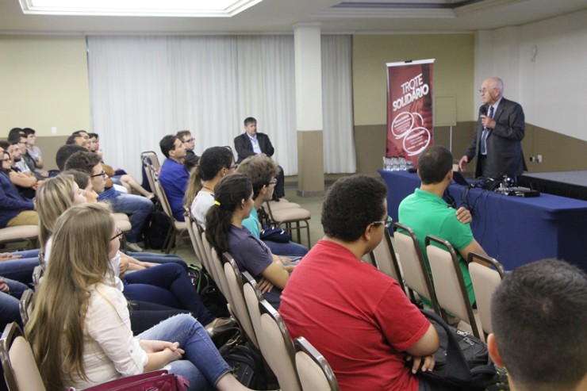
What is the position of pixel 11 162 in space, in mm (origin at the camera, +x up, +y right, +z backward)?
(337, -2925, -6129)

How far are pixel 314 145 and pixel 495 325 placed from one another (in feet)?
28.7

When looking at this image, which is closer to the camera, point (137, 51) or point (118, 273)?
point (118, 273)

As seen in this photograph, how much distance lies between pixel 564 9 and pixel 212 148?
6748mm

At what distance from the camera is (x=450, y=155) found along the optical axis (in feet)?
11.1

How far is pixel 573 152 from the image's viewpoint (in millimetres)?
9227

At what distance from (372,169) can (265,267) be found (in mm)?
8403

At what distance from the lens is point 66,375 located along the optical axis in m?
2.09

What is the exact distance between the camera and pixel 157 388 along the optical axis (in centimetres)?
209

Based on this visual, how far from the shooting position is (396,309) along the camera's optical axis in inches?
71.2

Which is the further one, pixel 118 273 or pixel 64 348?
pixel 118 273

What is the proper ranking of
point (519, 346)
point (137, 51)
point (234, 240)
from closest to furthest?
point (519, 346) → point (234, 240) → point (137, 51)

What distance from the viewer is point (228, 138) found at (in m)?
10.4

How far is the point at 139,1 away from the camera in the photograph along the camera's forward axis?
8312 mm

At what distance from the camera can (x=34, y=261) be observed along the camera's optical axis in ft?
12.3

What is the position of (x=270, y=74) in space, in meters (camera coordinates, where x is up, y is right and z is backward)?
(2.16, -0.42, -10.49)

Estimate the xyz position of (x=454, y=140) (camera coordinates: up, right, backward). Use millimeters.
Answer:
(1058, 3105, -11422)

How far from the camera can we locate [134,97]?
32.9 ft

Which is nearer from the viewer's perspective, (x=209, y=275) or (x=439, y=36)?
(x=209, y=275)

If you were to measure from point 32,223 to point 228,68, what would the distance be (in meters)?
5.71

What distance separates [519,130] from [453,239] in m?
3.10

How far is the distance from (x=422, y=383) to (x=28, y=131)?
317 inches

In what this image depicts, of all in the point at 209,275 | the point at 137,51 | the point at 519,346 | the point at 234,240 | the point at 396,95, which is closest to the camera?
the point at 519,346
